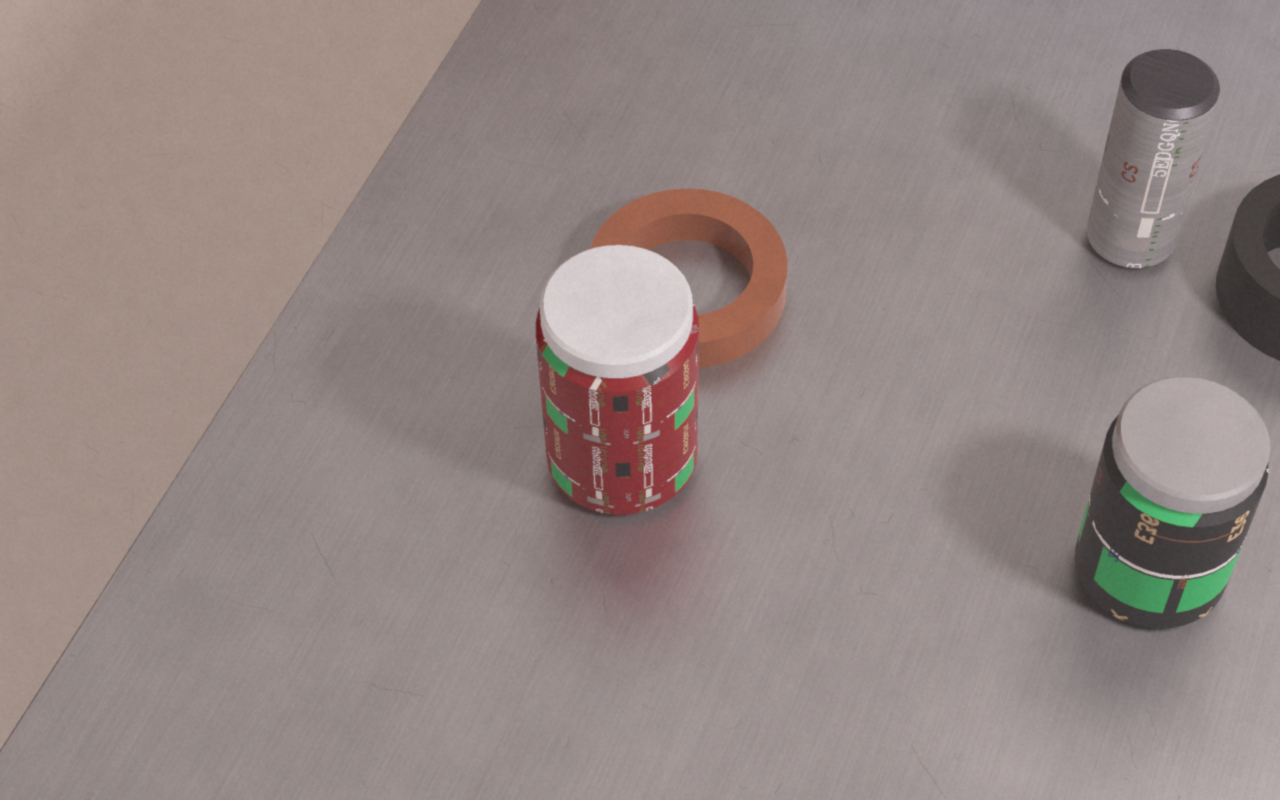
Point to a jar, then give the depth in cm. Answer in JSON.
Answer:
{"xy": [1172, 501], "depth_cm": 103.8}

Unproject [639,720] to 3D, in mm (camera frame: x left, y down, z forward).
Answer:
(0, 163, 1104)

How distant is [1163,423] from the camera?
105.6 centimetres

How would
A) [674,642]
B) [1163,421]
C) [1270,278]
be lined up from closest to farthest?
1. [1163,421]
2. [674,642]
3. [1270,278]

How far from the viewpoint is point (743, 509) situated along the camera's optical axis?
1.18 m

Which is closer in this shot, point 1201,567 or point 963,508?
point 1201,567

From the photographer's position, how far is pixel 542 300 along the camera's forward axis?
1.09 meters

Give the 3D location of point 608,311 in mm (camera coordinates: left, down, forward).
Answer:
(16, -44, 1084)

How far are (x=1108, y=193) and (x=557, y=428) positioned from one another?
1.156 feet

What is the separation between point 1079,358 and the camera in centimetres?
123.4

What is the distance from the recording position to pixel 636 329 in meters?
1.08

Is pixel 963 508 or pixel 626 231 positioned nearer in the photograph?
pixel 963 508

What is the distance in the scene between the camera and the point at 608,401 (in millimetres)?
1086

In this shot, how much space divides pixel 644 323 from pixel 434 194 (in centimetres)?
28.1

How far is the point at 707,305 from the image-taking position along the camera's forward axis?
1261 millimetres

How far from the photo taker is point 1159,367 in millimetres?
1230

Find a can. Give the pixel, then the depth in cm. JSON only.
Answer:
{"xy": [1151, 157], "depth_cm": 119.2}

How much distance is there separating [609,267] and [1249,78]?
1.622 ft

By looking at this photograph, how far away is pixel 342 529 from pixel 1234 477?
467mm
